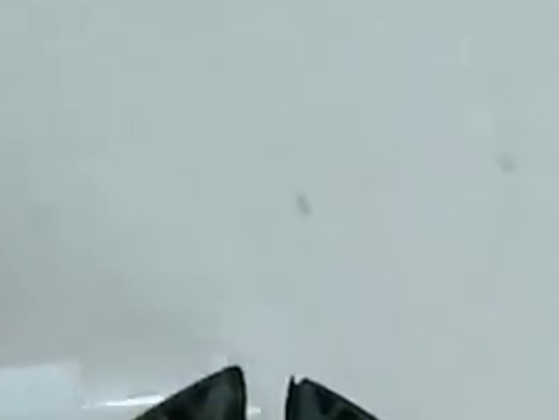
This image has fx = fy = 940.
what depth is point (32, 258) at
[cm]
15.5cm
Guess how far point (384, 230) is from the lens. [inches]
6.4in
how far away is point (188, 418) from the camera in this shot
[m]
0.124m
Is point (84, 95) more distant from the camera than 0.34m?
Nope
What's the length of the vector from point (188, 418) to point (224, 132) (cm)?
5.3cm
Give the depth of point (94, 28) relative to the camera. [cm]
15.4cm
